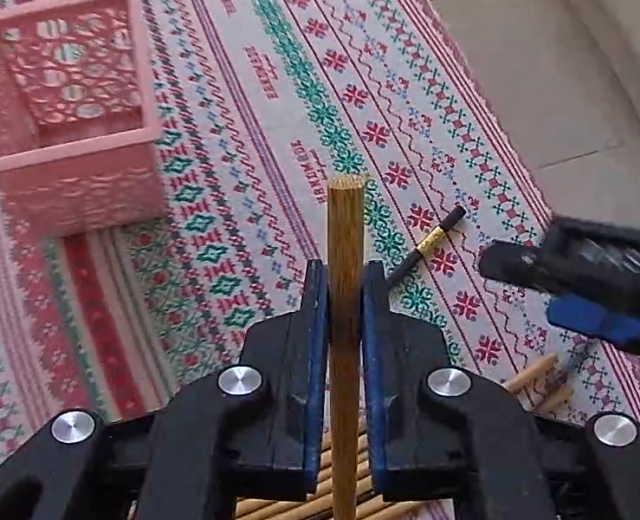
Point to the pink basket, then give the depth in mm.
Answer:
[63,111], 253 mm

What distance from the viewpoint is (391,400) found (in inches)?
3.34

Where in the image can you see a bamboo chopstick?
(346, 276)

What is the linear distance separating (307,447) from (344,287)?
46mm

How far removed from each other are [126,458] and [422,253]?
0.775 ft

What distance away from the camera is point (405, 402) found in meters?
0.085

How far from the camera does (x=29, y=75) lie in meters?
0.213

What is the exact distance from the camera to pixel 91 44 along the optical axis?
0.699 feet

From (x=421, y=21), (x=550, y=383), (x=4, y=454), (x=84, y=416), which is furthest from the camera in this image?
(x=421, y=21)

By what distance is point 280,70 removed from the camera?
1.020ft

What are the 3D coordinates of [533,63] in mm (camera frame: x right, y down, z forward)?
(318, -282, 707)

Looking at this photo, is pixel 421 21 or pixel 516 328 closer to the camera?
pixel 516 328

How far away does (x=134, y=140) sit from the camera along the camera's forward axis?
0.180 m

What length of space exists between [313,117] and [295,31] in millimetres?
66

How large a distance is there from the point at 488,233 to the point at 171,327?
0.186 meters

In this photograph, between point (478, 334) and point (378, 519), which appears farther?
point (478, 334)

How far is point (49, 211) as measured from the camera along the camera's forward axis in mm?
219

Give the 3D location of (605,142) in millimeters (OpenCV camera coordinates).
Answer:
(421, -157, 692)

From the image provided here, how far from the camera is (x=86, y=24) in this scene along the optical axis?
0.201 m
